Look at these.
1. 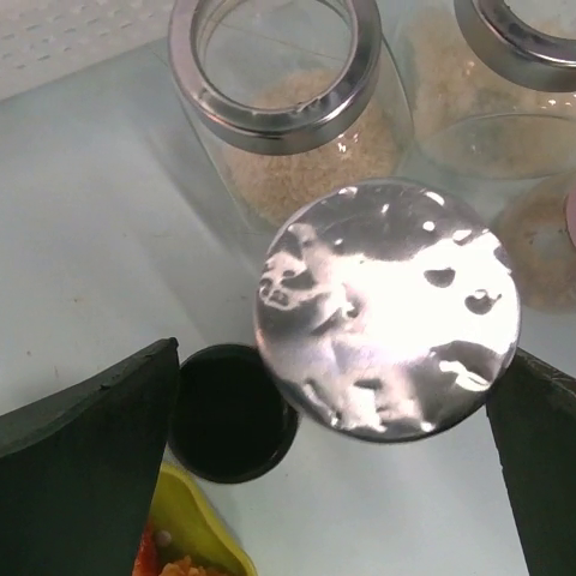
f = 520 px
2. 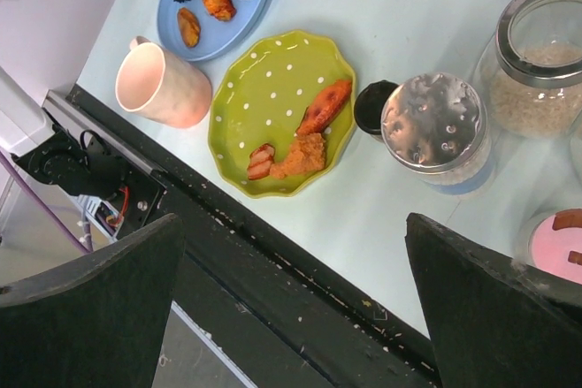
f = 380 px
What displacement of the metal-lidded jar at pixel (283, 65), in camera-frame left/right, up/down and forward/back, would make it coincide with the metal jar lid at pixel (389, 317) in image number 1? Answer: right: 2.8 centimetres, then down: 7.8 centimetres, then back: 6.0 centimetres
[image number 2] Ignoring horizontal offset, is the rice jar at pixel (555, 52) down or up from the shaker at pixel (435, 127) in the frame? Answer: up
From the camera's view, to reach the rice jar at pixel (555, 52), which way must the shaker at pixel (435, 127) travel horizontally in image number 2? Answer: right
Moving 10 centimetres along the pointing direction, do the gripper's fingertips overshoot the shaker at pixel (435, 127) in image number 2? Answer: yes
